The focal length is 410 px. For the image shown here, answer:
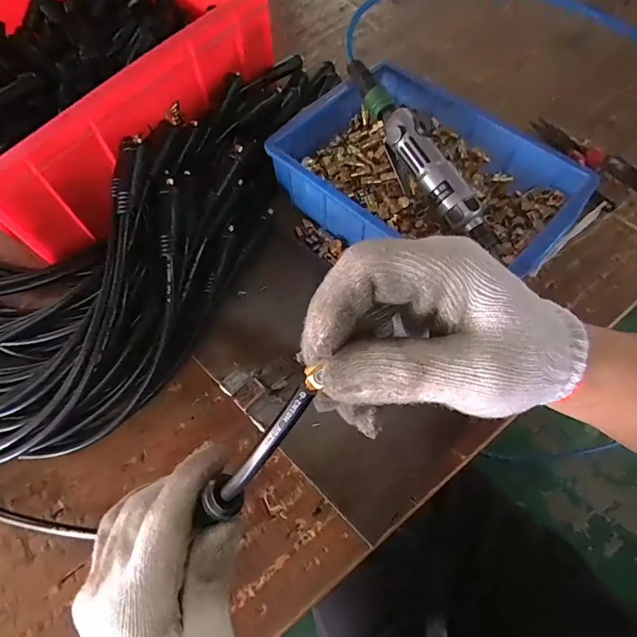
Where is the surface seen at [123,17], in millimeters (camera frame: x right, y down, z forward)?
(-250, -384, 524)

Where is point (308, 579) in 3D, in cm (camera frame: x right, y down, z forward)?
(-0.8, 21.7, 34.0)

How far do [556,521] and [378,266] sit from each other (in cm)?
114.1

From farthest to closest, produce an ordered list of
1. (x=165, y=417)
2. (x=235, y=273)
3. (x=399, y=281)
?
(x=235, y=273), (x=165, y=417), (x=399, y=281)

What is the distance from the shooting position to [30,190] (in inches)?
15.29

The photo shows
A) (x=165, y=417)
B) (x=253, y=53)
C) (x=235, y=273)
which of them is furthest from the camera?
(x=253, y=53)

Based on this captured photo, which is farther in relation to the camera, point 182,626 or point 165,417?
point 165,417

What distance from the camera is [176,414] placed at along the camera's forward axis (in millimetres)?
402

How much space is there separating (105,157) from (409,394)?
42.8 cm

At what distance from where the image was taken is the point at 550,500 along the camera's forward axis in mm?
1028

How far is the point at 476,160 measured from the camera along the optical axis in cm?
47.3

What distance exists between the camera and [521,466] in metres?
1.057

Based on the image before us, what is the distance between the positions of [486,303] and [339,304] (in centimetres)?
6.3

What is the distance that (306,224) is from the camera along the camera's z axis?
19.11 inches

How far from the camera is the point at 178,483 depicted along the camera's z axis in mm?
227

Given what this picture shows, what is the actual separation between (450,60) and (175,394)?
61.3 centimetres

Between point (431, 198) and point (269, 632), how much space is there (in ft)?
1.373

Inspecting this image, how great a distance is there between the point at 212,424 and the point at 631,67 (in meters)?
0.718

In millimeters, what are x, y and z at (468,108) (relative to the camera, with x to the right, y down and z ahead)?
(169, -235, 460)

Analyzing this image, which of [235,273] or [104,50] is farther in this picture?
[104,50]

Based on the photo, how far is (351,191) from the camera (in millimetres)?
479

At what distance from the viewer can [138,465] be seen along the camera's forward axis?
0.384 metres

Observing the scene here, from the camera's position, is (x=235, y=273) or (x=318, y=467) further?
(x=235, y=273)
